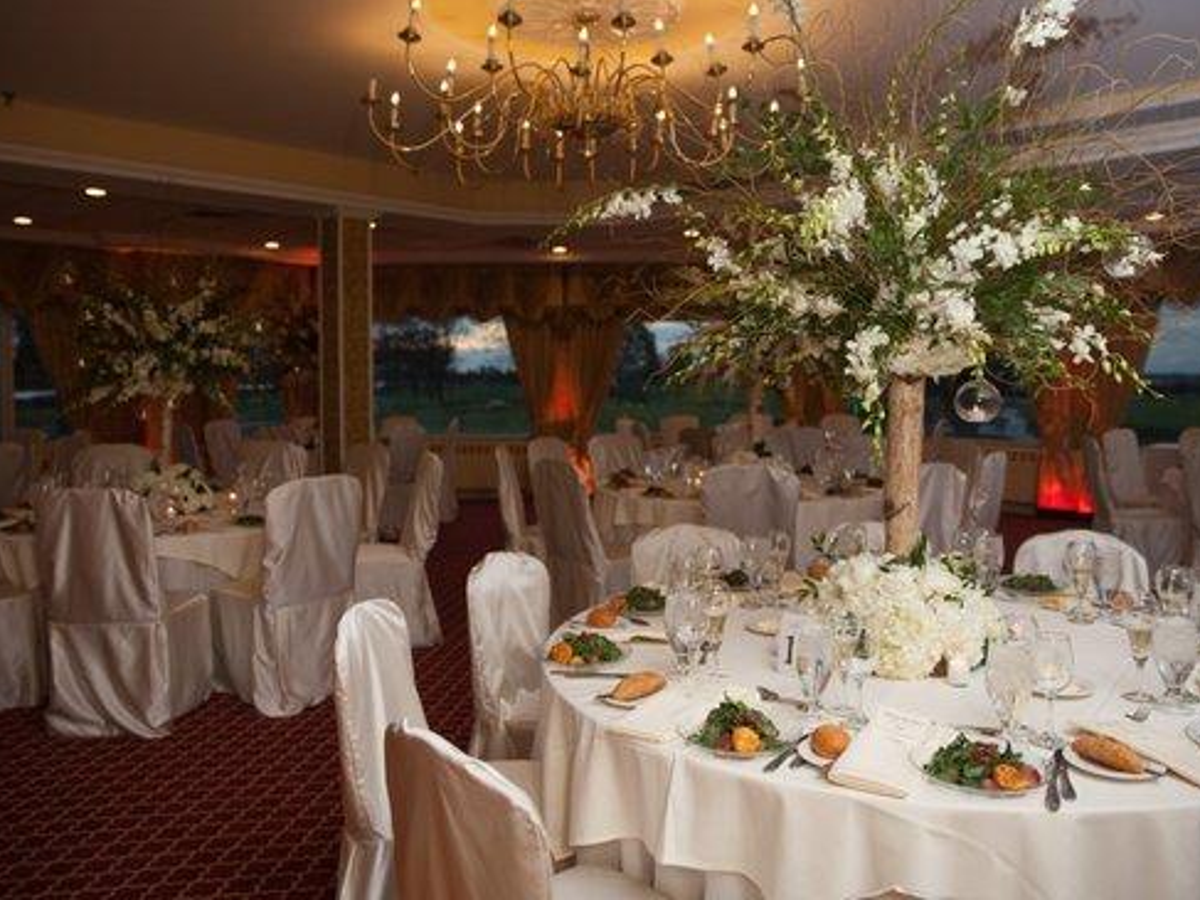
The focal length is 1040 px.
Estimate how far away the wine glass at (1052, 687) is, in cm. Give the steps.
Edges: (1053, 630), (1053, 745)
Actual span ≈ 23.6 cm
Apparent span = 745 - 630 = 115 px
Depth = focal length × actual span / apparent span = 1040 × 23.6 / 115 = 213.4 cm
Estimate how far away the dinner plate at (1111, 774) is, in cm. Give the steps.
Edges: (1063, 754), (1164, 774)
Actual span ≈ 20.0 cm
Apparent span = √((1164 - 1063)² + (774 - 754)²) = 103 px
Depth = focal length × actual span / apparent span = 1040 × 20.0 / 103 = 201.9 cm
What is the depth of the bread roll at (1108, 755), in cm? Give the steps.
Edges: (1070, 743), (1146, 768)
Actual span ≈ 15.7 cm
Apparent span = √((1146 - 1070)² + (768 - 743)²) = 80 px
Depth = focal length × actual span / apparent span = 1040 × 15.7 / 80 = 204.1 cm
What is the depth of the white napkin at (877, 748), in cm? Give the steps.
Edges: (830, 763), (920, 781)
Actual span ≈ 18.3 cm
Apparent span = √((920 - 830)² + (781 - 763)²) = 92 px
Depth = focal length × actual span / apparent span = 1040 × 18.3 / 92 = 206.9 cm
